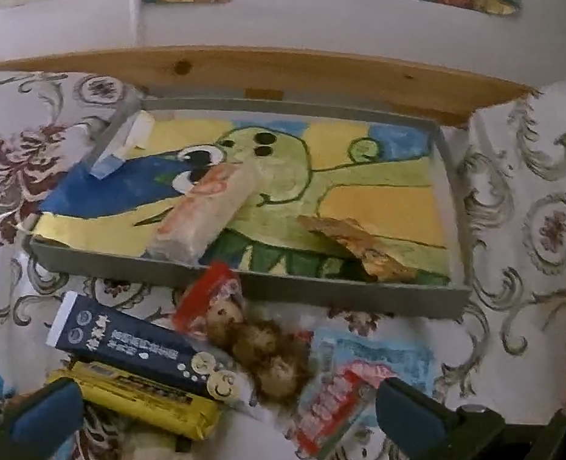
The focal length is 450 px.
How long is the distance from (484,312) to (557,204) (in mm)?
120

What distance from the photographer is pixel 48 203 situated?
36.6cm

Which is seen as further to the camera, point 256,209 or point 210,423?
point 256,209

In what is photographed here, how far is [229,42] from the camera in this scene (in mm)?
600

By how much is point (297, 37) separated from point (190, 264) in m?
0.404

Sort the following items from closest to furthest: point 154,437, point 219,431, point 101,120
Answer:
point 154,437
point 219,431
point 101,120

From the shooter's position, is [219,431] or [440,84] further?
[440,84]

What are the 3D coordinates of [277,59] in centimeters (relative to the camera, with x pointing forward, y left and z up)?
(54.0, 0.3, 21.2)

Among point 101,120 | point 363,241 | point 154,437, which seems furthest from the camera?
point 101,120

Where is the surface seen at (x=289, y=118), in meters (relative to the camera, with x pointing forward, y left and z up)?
(0.510, -0.009, 0.127)

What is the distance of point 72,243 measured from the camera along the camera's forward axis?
365 mm

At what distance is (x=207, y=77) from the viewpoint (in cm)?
55.9

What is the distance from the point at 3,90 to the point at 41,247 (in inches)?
10.03

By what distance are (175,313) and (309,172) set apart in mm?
207

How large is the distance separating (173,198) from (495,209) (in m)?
0.300

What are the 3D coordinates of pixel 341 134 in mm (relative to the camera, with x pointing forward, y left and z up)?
(494, -65, 106)

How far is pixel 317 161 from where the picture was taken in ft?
1.533

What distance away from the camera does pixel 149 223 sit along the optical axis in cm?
40.1

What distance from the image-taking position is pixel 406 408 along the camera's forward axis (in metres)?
0.103

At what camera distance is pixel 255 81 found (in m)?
0.555

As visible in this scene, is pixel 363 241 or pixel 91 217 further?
pixel 91 217

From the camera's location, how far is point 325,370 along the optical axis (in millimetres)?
293

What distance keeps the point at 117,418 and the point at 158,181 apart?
249 millimetres
